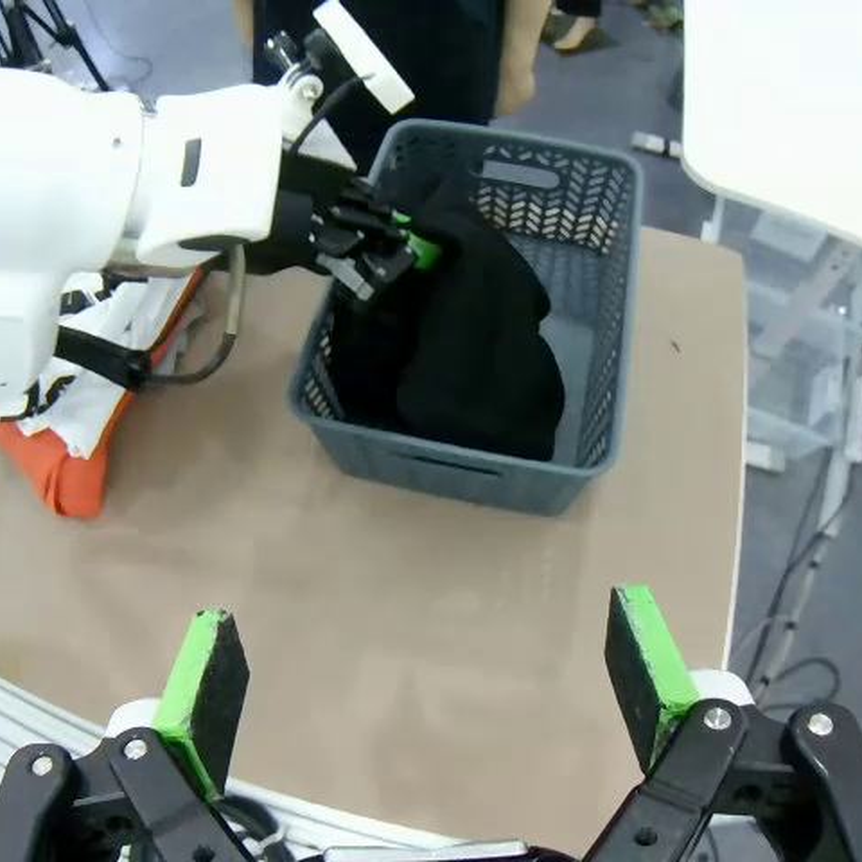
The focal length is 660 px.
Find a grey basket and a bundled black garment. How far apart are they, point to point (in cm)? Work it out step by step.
Grey basket: at (564, 202), depth ~ 57.8 cm
Bundled black garment: at (448, 363), depth ~ 42.4 cm
Offset in the image plane ~ 20.5 cm
Depth offset = 57.8 - 42.4 = 15.4 cm
Distance = sqrt(offset in the image plane**2 + depth offset**2) = sqrt(20.5**2 + 15.4**2) = 25.6 cm
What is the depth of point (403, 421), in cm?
49.3
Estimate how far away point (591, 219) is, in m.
0.590
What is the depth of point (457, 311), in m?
0.416
